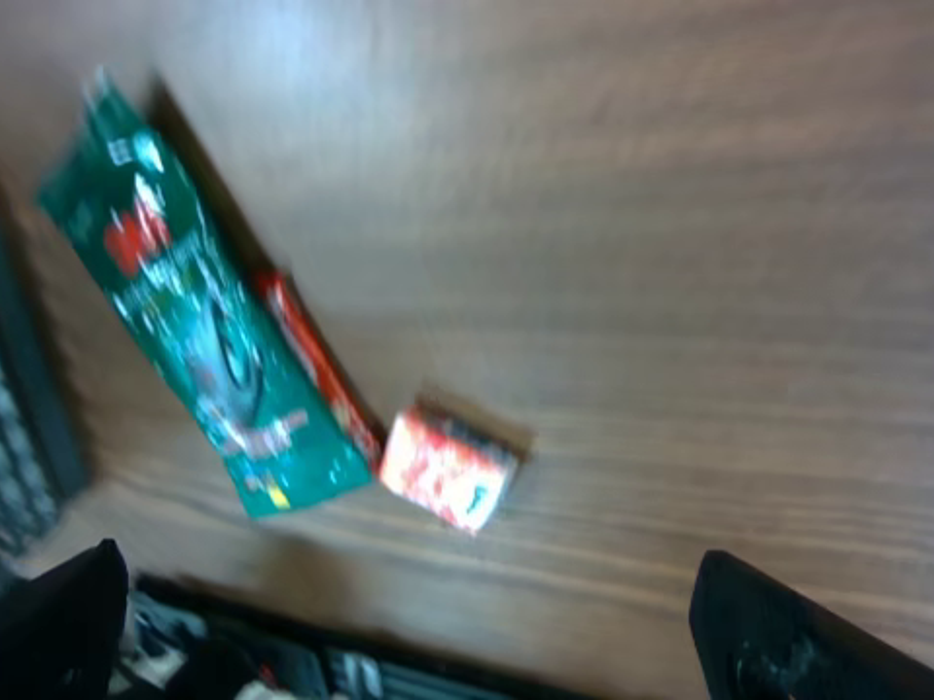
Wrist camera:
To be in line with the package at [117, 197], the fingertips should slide 190 mm left.
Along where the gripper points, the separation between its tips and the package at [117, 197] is 335 mm.
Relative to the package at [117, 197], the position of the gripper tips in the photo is lower.
